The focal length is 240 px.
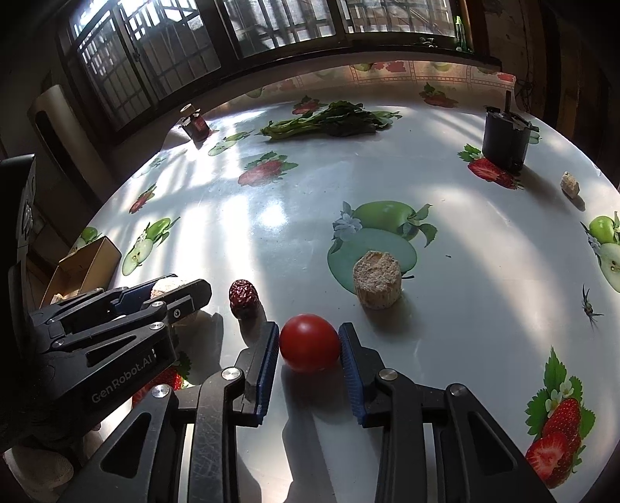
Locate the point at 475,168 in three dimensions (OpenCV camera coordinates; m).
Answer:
(0.177, -0.104, 0.187)

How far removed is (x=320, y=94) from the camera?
1.349 ft

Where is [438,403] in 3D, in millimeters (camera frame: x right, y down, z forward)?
(45, 47, 63)

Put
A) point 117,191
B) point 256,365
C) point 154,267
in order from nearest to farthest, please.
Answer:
1. point 256,365
2. point 154,267
3. point 117,191

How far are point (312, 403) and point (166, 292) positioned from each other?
0.105m

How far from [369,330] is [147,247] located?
0.262m

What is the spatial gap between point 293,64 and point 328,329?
1204 mm

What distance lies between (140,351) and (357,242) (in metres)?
0.145

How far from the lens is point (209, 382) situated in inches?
2.76

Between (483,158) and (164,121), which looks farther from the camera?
(164,121)

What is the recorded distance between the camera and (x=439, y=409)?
0.060m

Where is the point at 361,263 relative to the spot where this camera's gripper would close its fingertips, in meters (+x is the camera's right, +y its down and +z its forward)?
(0.030, -0.039, 0.002)

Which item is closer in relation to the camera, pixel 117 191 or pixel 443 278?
pixel 443 278

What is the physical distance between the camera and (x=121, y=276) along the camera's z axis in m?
0.224

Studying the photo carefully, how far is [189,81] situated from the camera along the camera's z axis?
1.076 meters

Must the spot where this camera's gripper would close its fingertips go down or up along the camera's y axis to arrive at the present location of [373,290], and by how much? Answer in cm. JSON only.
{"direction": "up", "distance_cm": 2.4}

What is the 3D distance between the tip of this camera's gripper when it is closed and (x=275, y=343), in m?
0.030

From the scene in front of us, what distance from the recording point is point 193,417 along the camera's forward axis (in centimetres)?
6.1

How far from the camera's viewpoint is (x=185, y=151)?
0.461 meters

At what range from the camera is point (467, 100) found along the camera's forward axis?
11.78 inches

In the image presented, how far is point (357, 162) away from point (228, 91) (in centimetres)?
117.8

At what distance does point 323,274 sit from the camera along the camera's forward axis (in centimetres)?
15.5

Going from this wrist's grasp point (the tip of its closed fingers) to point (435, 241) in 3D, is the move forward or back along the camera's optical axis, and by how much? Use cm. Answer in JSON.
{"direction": "forward", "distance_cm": 1.9}

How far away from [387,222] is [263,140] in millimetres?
271

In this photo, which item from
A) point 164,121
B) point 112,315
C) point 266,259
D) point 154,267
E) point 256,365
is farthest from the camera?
point 164,121

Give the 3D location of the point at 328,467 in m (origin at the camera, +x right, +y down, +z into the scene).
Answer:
(0.011, 0.098, 0.085)

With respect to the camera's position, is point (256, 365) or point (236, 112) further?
point (236, 112)
